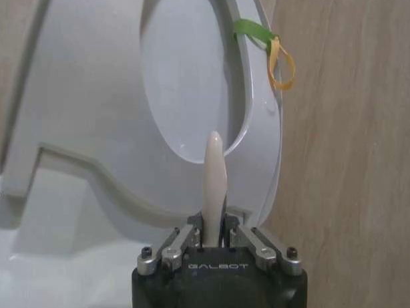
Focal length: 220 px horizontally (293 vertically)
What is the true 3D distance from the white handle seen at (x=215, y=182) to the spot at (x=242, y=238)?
4.5 cm

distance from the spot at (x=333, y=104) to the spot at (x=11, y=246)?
75.5 cm

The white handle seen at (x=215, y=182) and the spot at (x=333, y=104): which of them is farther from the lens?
The spot at (x=333, y=104)

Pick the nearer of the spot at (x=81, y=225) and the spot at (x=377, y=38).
The spot at (x=81, y=225)

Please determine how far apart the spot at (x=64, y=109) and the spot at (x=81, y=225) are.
10.3 cm

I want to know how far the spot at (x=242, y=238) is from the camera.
15.3 cm

